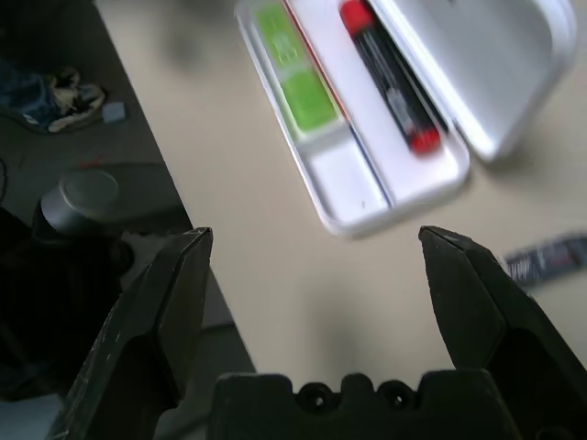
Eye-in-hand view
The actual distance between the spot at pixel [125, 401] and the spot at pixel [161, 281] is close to 1.1 inches.
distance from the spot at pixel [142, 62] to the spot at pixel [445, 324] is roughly 11.5 inches
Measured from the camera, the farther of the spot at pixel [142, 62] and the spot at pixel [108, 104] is the spot at pixel [108, 104].
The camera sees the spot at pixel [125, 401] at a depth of 2.8 inches.
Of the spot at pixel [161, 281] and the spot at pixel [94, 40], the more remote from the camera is the spot at pixel [94, 40].
